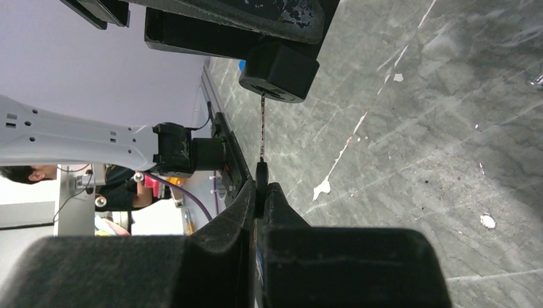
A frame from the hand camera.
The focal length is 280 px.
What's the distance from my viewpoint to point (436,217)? It's roughly 18.2 centimetres from the lens.
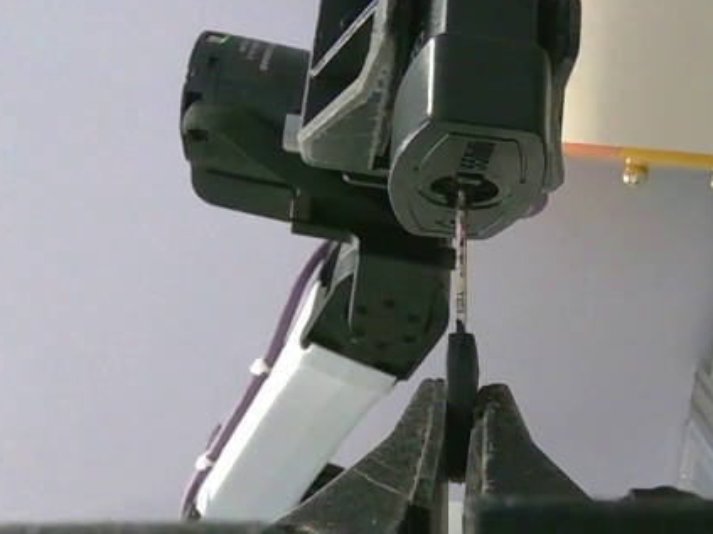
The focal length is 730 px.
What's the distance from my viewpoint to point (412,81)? It's roughly 13.8 centimetres from the lens.
